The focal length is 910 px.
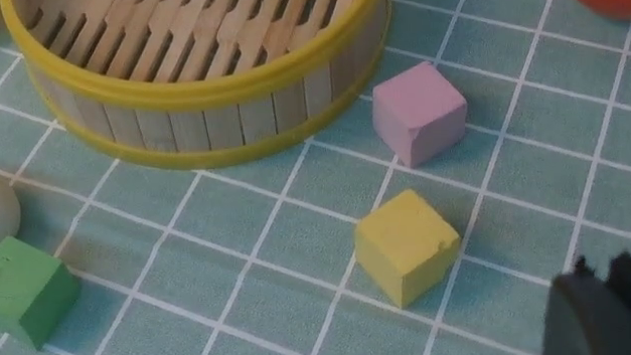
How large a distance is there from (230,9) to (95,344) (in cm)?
20.4

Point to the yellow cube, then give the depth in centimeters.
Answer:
(408, 246), 42.6 centimeters

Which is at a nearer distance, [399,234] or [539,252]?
[399,234]

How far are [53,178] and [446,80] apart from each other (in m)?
0.218

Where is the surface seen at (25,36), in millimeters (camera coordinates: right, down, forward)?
(-153, -75, 469)

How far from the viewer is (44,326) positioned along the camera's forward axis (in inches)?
17.19

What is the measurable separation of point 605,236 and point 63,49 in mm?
305

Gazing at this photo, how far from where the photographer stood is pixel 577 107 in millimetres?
507

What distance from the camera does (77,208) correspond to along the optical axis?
18.99 inches

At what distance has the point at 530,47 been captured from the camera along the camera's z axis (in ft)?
1.740

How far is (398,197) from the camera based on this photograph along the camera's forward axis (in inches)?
17.33

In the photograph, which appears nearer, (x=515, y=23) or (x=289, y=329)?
(x=289, y=329)

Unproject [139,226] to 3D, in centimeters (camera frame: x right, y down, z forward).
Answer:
(-9.2, 2.6, 47.5)

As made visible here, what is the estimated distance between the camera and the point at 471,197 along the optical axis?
479mm

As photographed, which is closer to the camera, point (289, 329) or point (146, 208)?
point (289, 329)

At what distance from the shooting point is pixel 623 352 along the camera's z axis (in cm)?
9.8

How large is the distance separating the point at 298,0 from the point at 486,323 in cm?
20.6

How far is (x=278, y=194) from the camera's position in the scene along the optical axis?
48.3 cm
